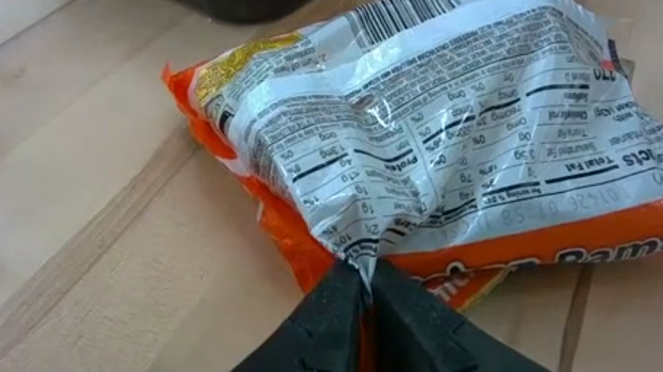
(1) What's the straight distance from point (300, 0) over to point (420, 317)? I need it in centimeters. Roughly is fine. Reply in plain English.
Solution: The distance of point (300, 0) from point (420, 317) is about 15 centimeters.
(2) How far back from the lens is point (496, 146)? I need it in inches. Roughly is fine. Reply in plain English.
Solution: In this image, the depth of point (496, 146) is roughly 4 inches.
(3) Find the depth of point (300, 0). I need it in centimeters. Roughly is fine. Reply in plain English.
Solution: Point (300, 0) is at a depth of 19 centimeters.
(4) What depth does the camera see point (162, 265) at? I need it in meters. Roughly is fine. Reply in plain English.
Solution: The z-distance from the camera to point (162, 265) is 0.11 meters.
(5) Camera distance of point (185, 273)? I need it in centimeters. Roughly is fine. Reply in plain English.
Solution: Along the camera's viewing axis, point (185, 273) is 11 centimeters out.
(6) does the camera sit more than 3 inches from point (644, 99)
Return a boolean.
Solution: True
